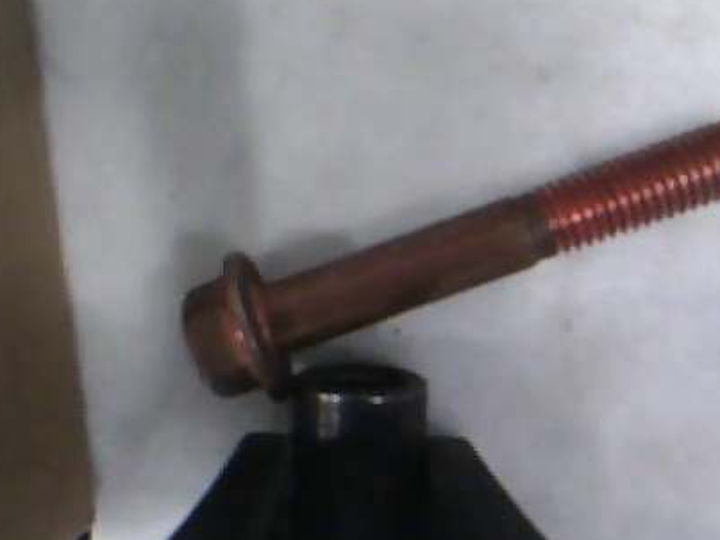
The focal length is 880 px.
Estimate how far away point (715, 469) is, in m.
0.120
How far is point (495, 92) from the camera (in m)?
0.119
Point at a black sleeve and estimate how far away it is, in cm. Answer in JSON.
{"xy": [358, 501], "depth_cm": 10.7}
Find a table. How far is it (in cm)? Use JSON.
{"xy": [631, 501], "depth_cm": 12.2}
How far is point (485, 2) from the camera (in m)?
0.119
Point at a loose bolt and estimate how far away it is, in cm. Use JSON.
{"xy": [470, 254], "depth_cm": 11.4}
